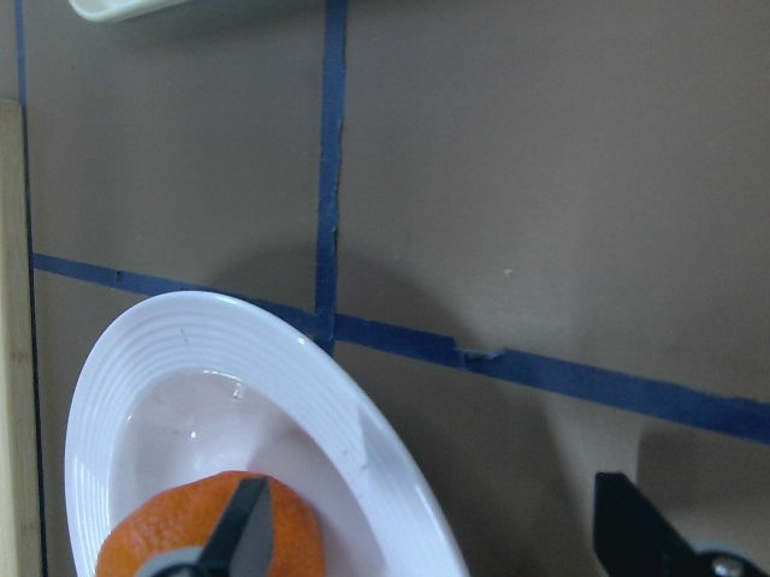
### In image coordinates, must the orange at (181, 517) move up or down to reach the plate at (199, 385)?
up

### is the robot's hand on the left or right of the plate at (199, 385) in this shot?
right

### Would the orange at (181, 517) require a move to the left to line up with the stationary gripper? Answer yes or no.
no

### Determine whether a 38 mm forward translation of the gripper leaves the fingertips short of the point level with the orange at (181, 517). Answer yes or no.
no

